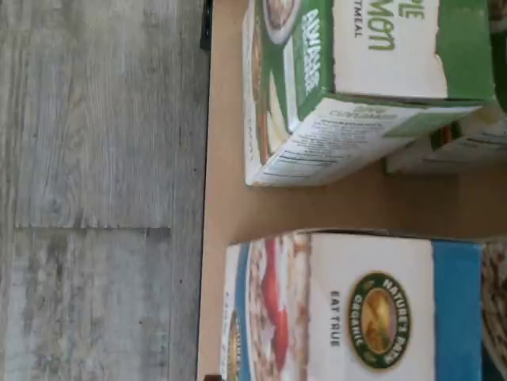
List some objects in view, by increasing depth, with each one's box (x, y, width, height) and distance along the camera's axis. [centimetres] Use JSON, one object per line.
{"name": "blue oatmeal box", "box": [221, 231, 261, 150], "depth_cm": 15.0}
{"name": "green oatmeal box", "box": [242, 0, 252, 187], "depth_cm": 16.2}

